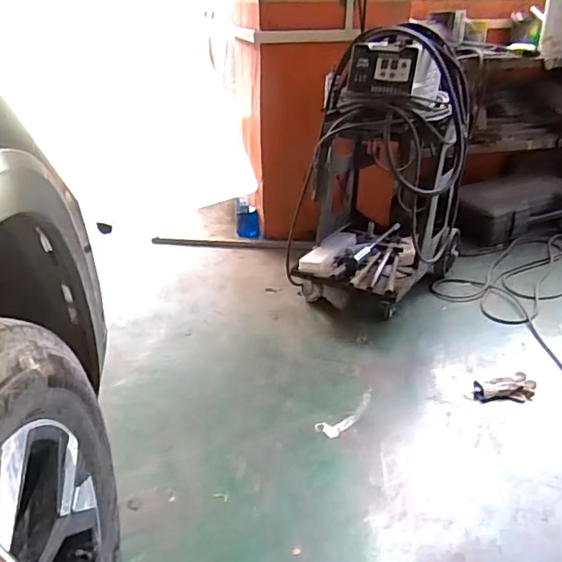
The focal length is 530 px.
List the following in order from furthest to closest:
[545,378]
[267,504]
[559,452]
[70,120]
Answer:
[70,120]
[545,378]
[559,452]
[267,504]

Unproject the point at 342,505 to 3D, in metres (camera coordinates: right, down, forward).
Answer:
(0.136, 0.496, 1.174)

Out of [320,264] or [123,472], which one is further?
[320,264]

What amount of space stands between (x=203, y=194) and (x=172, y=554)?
6.337 feet

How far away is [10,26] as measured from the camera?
228.4 cm

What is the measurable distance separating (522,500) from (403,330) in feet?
2.228

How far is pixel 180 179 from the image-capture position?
2.750 metres

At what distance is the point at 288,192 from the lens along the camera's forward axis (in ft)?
7.046

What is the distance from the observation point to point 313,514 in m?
1.158

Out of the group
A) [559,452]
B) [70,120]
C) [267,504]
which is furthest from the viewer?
[70,120]

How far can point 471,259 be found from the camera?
2.065m

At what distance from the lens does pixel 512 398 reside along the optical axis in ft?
4.818

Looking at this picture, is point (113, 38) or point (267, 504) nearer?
point (267, 504)

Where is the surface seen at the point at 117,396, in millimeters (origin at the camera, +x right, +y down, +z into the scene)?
(-452, 320, 1468)

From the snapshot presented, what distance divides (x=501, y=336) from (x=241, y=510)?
1048 millimetres

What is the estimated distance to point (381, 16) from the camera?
1996mm

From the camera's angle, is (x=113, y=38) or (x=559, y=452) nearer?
(x=559, y=452)

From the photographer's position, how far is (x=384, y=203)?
2.241 metres

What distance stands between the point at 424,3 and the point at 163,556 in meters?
2.447

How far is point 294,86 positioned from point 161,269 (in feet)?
2.877

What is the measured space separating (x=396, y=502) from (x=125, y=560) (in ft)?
1.905

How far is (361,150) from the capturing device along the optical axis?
2093mm

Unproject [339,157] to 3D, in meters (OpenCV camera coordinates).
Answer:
(0.227, -0.479, 2.066)
